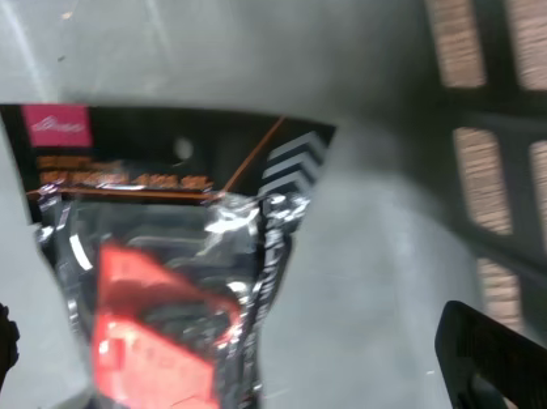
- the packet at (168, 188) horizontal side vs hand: left
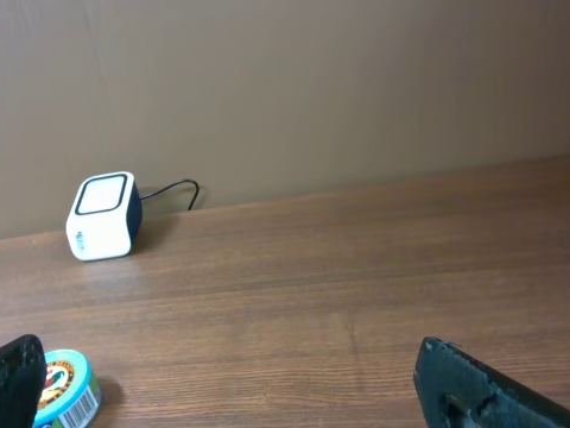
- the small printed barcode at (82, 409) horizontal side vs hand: left
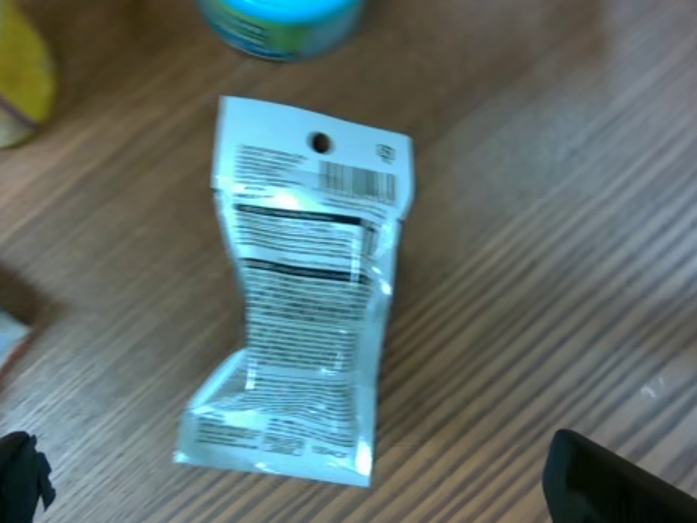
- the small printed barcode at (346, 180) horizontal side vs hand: right
